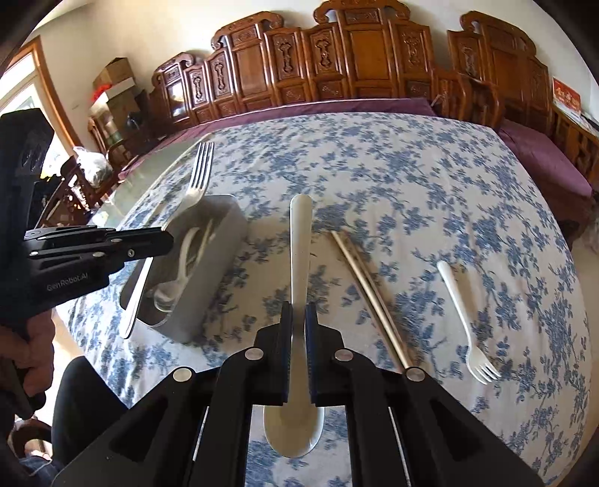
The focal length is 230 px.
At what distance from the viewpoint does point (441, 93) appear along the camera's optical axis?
68.3cm

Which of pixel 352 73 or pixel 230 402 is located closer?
pixel 230 402

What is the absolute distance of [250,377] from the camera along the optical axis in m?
0.069

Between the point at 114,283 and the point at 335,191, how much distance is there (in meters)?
0.447

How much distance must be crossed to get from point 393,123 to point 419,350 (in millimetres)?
541

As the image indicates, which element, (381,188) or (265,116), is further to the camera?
(265,116)

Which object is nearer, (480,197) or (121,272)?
(480,197)

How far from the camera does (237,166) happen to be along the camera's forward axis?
0.490 m

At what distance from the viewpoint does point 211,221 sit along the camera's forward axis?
0.371 meters

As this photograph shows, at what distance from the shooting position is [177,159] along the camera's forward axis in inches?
25.81

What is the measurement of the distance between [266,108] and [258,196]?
1.135m

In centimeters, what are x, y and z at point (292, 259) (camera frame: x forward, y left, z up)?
(13.5, 0.3, -0.4)

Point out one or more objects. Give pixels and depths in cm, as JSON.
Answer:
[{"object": "grey tray", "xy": [210, 270], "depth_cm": 26.4}, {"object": "cream tablecloth", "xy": [431, 195], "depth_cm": 30.5}, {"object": "white plastic fork", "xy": [464, 322], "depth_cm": 18.0}]

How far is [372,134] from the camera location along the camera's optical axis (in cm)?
46.2

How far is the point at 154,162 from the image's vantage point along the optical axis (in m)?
0.747

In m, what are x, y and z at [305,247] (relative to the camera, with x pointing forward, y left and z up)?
(0.137, -0.004, 0.003)

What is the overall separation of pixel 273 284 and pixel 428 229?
21.2 centimetres

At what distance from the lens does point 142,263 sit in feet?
0.921
